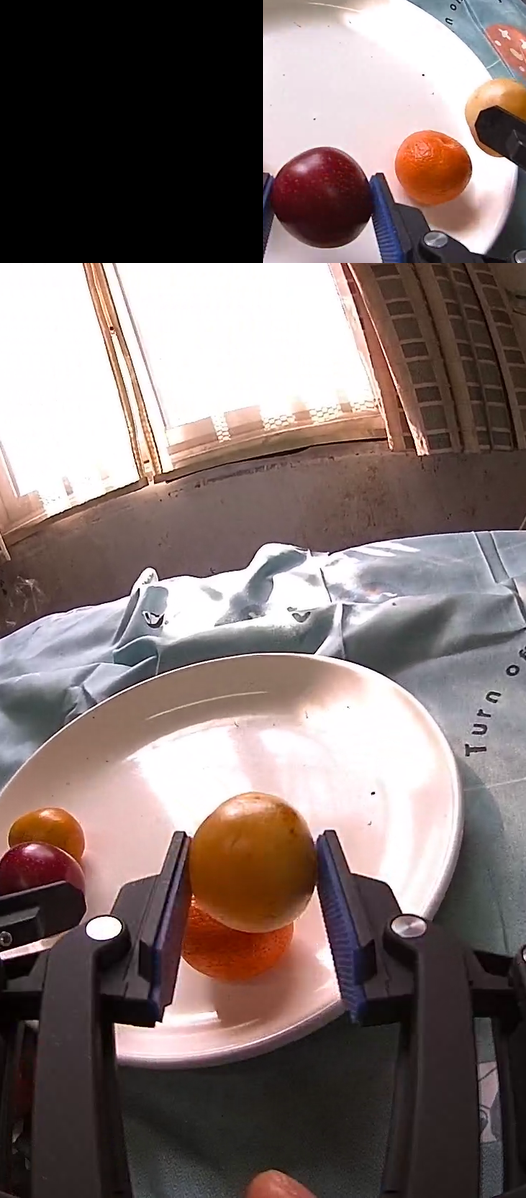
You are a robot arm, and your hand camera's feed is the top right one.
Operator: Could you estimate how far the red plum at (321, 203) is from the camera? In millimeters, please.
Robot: 101 millimeters from the camera.
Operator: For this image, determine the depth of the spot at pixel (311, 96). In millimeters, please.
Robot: It's about 198 millimeters away.
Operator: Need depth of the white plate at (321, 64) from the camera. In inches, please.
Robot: Close to 8.5 inches.
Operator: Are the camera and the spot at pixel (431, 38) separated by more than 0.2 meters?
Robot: yep
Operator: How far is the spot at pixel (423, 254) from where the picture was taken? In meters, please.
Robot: Around 0.082 meters.
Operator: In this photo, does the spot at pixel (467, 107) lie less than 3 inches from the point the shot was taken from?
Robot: nope
